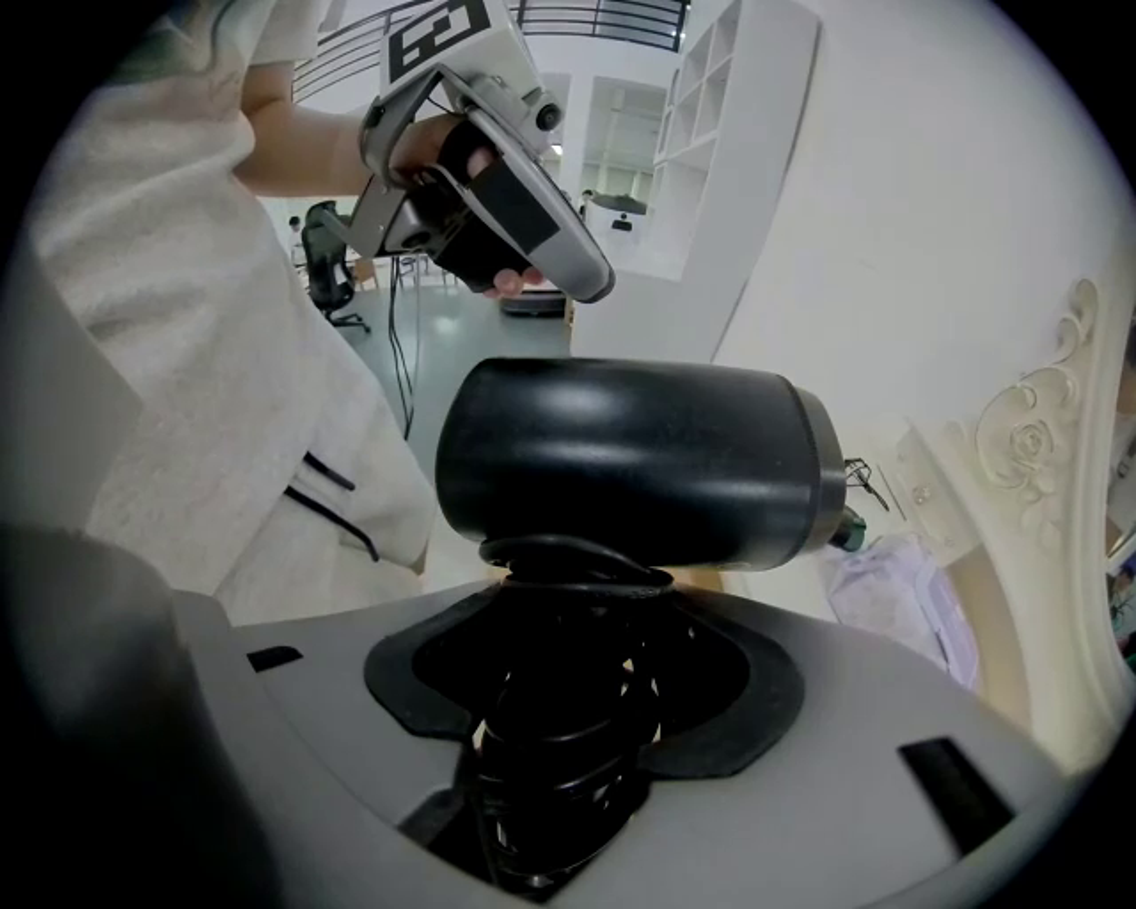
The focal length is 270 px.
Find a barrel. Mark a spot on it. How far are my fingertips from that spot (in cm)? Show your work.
Where the fingertips would meet: at (557, 577), depth ~ 10.7 cm
Barrel: at (629, 462), depth ~ 7.6 cm
Ahead = object depth - fingertip depth = 7.6 - 10.7 = -3.1 cm
Right of the fingertips ~ 2.3 cm
Down from the fingertips ~ -5.0 cm
Straight-line distance = sqrt(ahead**2 + right**2 + down**2) = sqrt((-3.1)**2 + 2.3**2 + (-5.0)**2) = 6.3 cm
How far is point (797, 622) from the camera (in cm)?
5.5
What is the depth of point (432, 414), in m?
1.472
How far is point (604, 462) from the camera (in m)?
0.077
